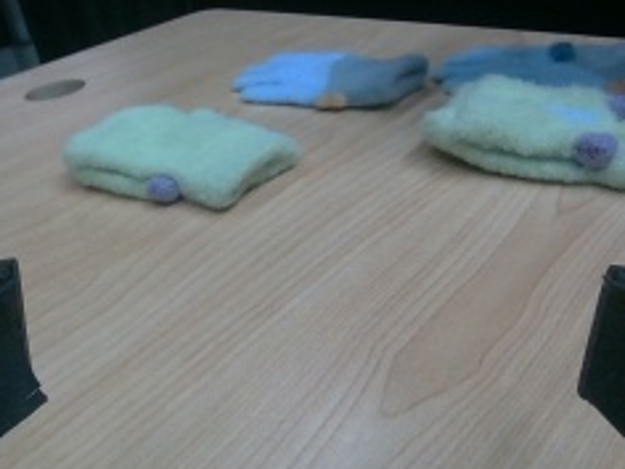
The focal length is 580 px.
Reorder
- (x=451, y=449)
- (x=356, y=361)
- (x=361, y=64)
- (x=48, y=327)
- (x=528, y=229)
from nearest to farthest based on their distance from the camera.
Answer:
(x=451, y=449) < (x=356, y=361) < (x=48, y=327) < (x=528, y=229) < (x=361, y=64)

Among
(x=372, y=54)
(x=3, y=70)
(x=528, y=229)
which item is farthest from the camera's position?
(x=3, y=70)

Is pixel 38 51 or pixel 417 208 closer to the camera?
pixel 417 208

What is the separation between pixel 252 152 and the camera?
0.274 m

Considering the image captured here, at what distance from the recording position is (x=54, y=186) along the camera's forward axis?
0.992 ft

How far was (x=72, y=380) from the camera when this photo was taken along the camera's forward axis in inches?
7.04

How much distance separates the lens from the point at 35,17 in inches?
64.03

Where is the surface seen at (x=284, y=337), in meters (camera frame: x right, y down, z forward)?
(-0.010, 0.035, 0.191)

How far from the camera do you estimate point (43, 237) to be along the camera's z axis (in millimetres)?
258

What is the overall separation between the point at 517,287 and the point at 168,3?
1768 mm

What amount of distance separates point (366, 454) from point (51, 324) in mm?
125

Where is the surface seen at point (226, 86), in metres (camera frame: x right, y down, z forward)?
(-0.063, -0.108, 0.420)

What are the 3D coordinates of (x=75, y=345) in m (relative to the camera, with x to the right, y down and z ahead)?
(-0.083, 0.039, 0.193)

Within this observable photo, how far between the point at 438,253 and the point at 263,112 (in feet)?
0.592

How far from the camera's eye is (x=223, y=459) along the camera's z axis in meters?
0.151

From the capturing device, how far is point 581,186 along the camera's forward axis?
0.260 m

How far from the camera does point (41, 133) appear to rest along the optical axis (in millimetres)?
372

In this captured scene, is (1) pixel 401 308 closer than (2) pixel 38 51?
Yes

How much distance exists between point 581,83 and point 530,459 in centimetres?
25.0

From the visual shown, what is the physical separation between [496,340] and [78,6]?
1795 mm

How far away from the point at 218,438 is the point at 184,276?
8.1cm

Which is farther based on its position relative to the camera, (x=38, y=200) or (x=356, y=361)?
(x=38, y=200)

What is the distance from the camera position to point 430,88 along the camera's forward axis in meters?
0.377
